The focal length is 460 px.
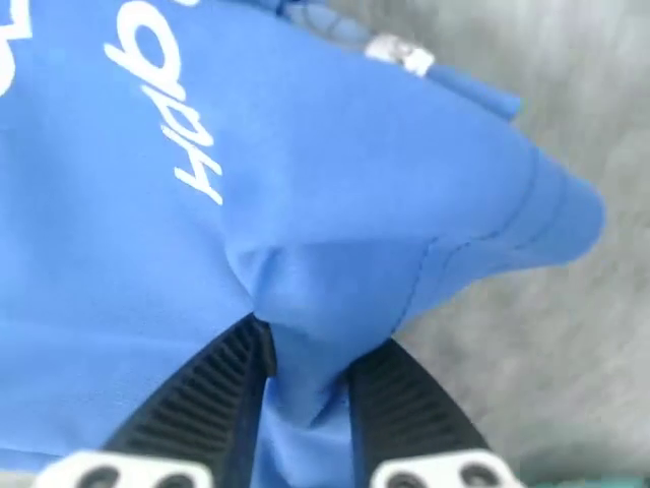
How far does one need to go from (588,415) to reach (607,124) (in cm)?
11.7

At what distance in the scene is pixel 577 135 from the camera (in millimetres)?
141

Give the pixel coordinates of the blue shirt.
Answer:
[305,202]

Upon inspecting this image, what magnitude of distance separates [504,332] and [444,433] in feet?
0.31

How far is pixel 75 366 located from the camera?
15.5cm

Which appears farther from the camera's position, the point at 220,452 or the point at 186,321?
the point at 186,321

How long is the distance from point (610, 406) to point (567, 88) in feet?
0.42

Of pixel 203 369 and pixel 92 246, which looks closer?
pixel 203 369

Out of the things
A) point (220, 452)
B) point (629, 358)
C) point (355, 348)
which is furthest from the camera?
point (629, 358)

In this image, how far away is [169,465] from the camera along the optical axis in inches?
2.85

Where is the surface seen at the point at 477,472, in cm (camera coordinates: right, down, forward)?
(2.3, 3.7, 7.5)

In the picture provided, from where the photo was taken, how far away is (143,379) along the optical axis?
156mm

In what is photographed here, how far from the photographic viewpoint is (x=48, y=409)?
0.16m

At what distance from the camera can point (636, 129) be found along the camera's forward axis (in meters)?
0.14

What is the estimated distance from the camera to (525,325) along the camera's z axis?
0.17 metres

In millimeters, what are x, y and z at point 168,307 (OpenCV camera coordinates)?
(-54, 20, 148)

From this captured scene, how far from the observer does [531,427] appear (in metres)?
0.19

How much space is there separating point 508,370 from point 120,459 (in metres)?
0.14
